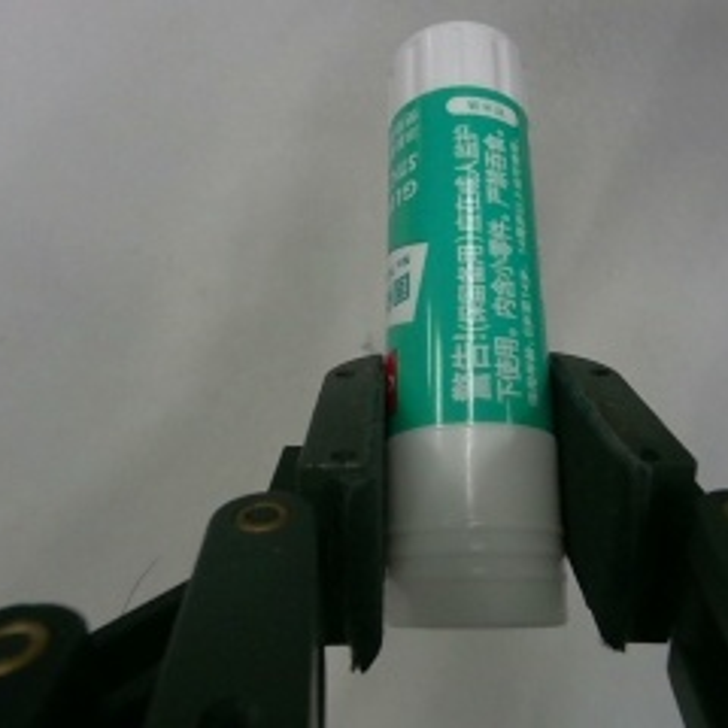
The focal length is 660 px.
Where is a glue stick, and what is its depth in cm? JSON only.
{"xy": [477, 553], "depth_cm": 7.3}
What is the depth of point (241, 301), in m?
0.16
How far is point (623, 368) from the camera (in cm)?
17.3
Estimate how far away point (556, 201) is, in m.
0.19
